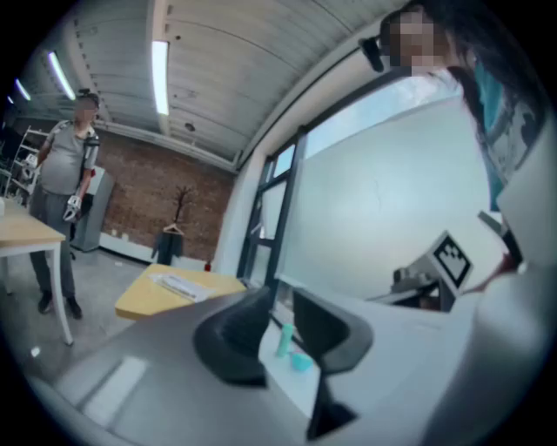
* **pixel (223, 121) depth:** 188.6 cm
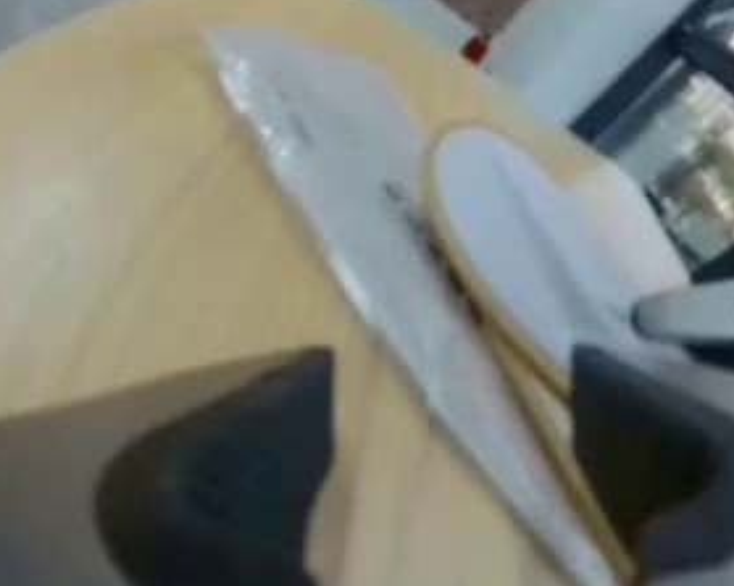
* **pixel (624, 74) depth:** 108.6 cm
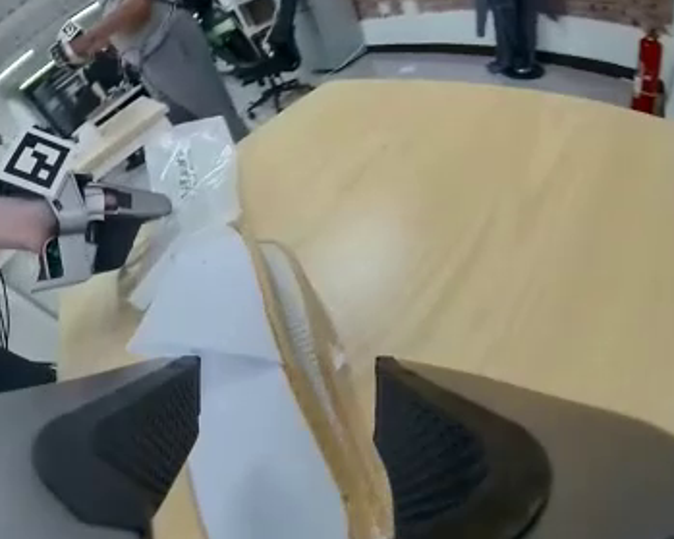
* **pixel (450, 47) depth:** 206.0 cm
